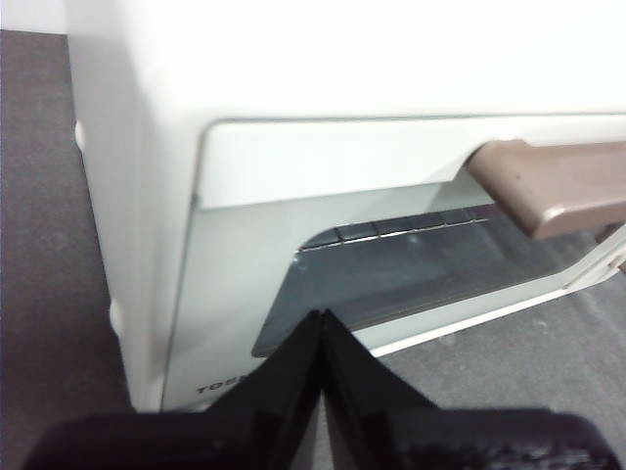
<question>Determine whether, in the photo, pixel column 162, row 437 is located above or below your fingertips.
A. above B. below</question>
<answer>B</answer>
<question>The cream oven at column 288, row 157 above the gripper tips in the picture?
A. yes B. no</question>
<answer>A</answer>
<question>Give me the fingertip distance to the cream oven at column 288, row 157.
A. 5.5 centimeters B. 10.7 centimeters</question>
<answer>A</answer>
